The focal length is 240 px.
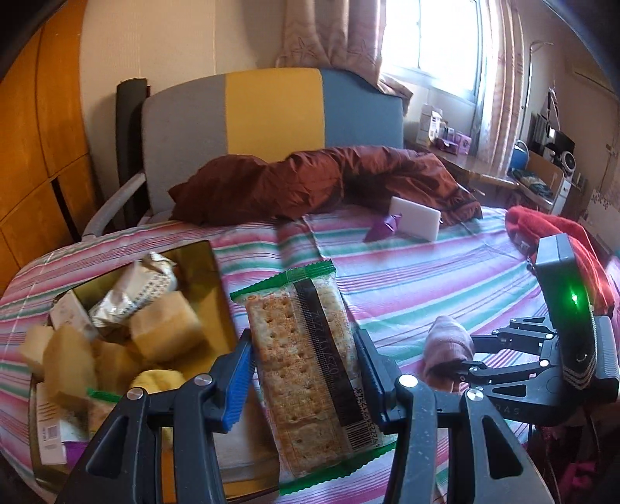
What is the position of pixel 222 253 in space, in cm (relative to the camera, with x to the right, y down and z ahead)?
(-12.1, -2.5, 33.6)

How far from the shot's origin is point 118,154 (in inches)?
28.97

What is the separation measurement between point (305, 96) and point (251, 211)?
693 millimetres

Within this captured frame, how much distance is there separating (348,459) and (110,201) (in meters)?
0.898

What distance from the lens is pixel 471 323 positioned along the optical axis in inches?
9.86

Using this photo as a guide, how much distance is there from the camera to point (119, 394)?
14.1cm

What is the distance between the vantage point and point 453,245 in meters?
0.385

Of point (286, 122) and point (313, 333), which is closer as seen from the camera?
point (313, 333)

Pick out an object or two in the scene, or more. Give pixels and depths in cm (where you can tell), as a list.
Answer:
- red cloth (548, 221)
- box (217, 295): 27.8 cm
- striped sheet (426, 279): 31.2 cm
- silver-white wrapped snack (136, 291): 19.7 cm
- cracker packet (306, 372): 9.6 cm

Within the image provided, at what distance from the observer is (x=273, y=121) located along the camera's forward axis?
768mm

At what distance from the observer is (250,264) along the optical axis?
32.0 centimetres

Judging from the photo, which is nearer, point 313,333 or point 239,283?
point 313,333

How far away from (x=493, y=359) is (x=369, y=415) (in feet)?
0.781

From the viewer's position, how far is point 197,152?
77.7 cm

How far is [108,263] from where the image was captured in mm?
327

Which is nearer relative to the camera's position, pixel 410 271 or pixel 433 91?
pixel 410 271

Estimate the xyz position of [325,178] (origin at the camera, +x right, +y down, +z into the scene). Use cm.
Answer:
(3.6, -15.6, 38.3)

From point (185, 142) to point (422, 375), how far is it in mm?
999
